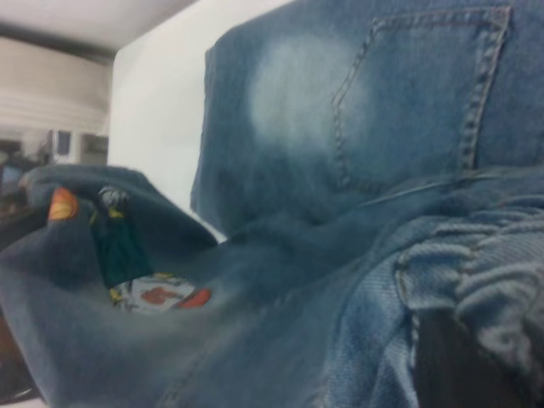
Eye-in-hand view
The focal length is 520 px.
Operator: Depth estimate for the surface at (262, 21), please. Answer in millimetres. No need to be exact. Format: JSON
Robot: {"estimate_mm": 501}
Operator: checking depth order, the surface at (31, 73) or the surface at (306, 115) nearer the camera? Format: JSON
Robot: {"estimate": "surface at (306, 115)"}
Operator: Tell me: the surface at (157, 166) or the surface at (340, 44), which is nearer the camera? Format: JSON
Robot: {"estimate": "surface at (340, 44)"}
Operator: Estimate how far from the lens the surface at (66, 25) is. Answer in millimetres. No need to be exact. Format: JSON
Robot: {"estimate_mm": 935}
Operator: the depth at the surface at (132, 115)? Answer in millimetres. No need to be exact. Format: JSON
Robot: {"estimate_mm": 842}
